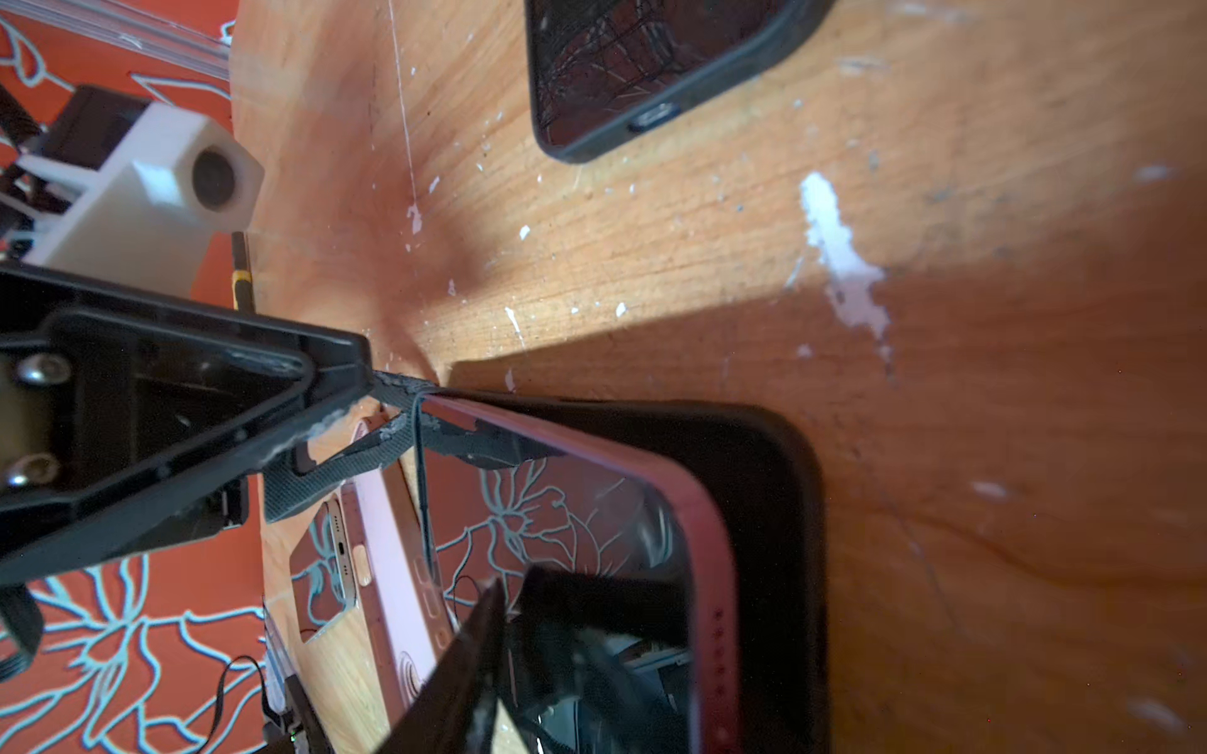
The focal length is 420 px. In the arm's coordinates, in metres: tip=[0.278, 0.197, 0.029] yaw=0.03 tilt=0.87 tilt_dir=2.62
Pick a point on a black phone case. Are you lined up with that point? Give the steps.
Black phone case: pixel (786, 32)
Going straight down, the gripper lands at: (638, 573)
Offset right in the image ~ 0.037 m
Offset up in the image ~ 0.103 m
Image right, in the arm's axes = (cos(yaw), sin(yaw)) = (cos(0.03), sin(0.03)) = (1.000, 0.030)
Image up, in the arm's axes = (-sin(yaw), cos(yaw)) = (-0.030, 1.000)
Move = offset right * image right + offset up * image up = 0.037 * (1.000, 0.030) + 0.103 * (-0.030, 1.000) = (0.034, 0.104) m
Target = tip + move = (0.278, 0.197) + (0.034, 0.104) = (0.312, 0.301) m
Length of the move = sqrt(0.034**2 + 0.104**2) = 0.109 m
Lined up (within 0.02 m)? 0.109 >= 0.02, so no
